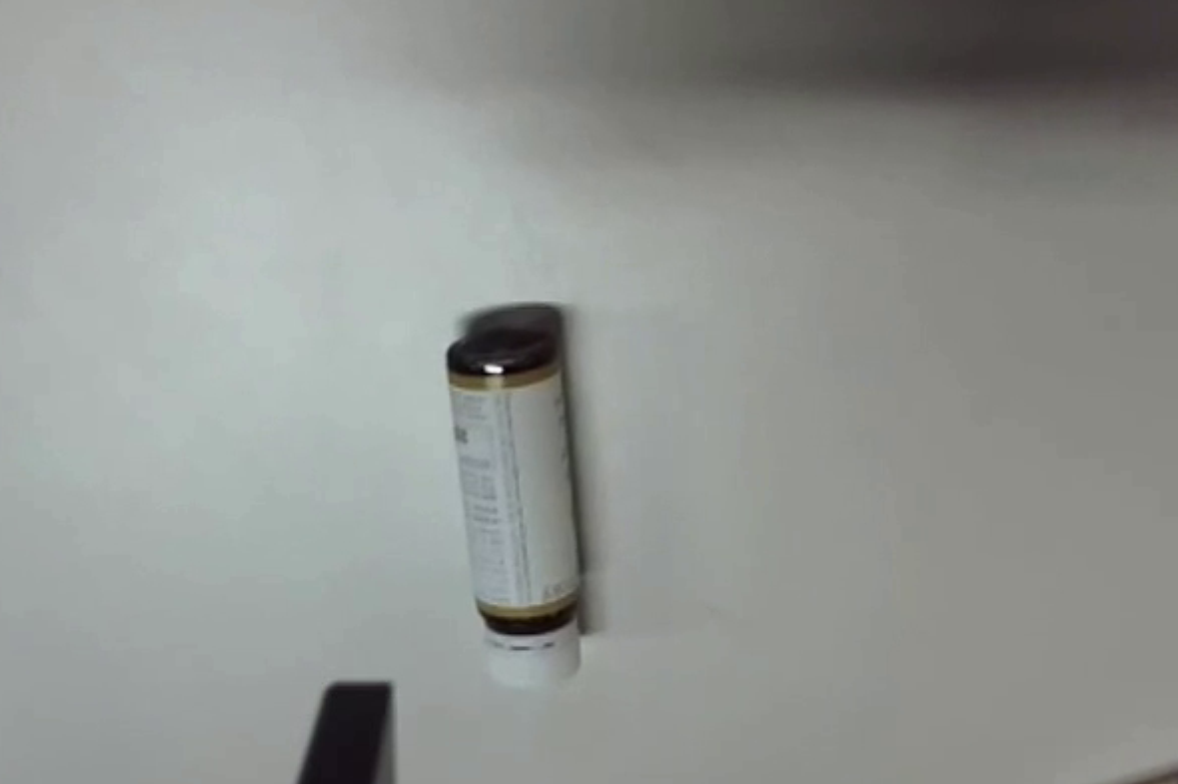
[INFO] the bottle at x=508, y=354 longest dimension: 89mm
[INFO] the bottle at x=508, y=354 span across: 24mm
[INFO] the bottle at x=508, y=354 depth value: 308mm
